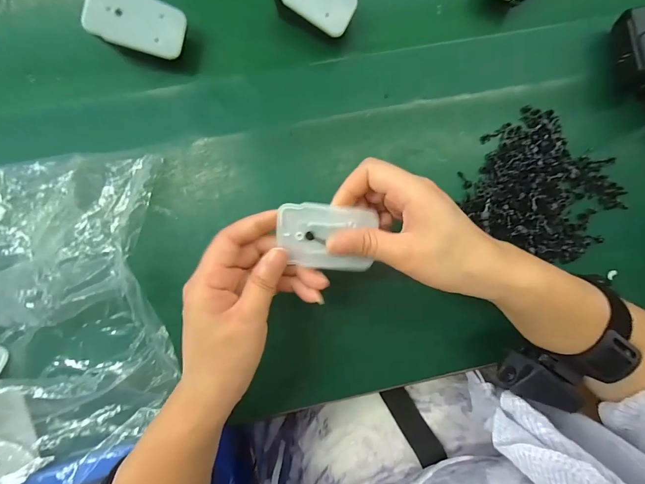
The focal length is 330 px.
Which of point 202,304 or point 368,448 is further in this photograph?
point 368,448

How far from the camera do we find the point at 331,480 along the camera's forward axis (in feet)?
0.958

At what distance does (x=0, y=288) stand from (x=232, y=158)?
0.689 feet

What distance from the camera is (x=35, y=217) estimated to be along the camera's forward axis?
11.42 inches

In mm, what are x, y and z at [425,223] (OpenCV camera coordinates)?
(65, -12, 201)

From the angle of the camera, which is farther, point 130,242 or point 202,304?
point 130,242

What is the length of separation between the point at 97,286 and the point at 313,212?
199 millimetres

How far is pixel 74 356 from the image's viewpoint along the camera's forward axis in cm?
28.9

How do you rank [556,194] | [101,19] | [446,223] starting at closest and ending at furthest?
[446,223], [101,19], [556,194]

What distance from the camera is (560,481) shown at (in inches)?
6.71

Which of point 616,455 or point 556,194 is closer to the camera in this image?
point 616,455

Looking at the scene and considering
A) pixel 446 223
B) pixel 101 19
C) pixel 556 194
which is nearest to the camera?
pixel 446 223

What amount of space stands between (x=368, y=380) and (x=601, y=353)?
0.592 ft

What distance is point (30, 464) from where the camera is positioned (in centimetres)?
26.1

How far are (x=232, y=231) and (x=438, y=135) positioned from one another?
0.201 metres

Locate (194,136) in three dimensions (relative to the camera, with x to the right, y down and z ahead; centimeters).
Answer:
(-11.0, -9.2, 29.1)

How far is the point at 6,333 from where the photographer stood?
0.929 ft

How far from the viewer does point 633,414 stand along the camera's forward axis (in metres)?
0.218

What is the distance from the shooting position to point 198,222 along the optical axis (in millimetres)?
291

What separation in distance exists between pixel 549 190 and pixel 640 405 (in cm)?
17.8

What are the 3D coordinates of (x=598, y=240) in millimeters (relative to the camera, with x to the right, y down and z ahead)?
(259, -2, 292)

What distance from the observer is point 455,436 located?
28.3cm

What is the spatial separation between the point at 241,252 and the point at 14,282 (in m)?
0.199
